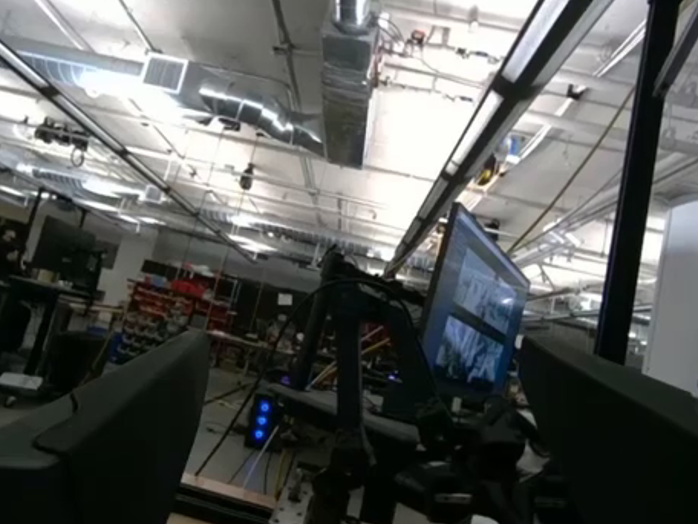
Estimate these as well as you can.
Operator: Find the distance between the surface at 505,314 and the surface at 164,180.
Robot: 13.2 ft
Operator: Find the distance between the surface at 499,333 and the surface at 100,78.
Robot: 9.5 ft
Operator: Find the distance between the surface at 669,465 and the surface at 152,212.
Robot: 16.3 ft
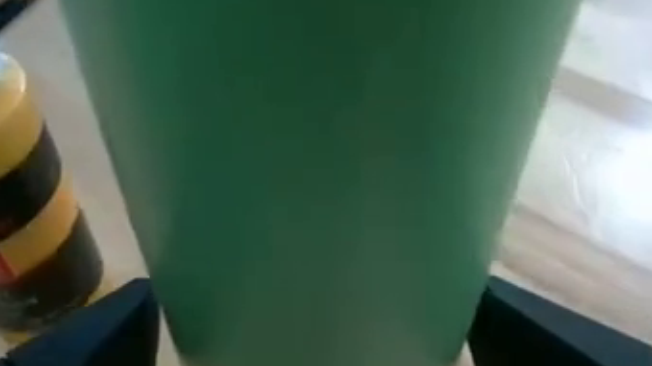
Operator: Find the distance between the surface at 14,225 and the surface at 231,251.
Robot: 0.3 ft
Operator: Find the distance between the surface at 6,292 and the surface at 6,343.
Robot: 0.1 ft
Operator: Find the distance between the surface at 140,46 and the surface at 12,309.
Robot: 0.4 ft
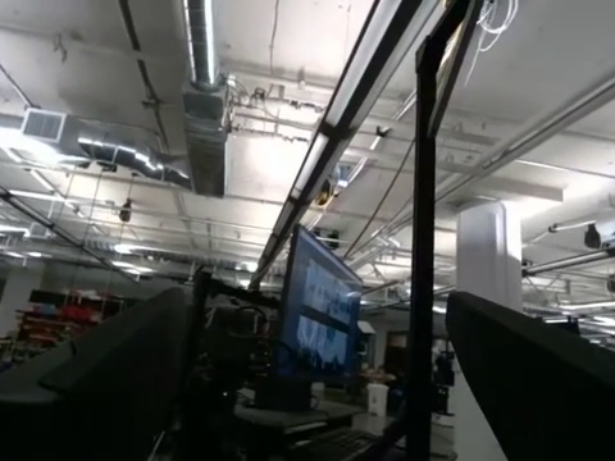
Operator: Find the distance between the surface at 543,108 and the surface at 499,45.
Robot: 2.0 ft
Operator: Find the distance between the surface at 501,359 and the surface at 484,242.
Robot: 12.0 ft
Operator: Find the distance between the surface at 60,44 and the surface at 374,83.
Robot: 6.3 ft
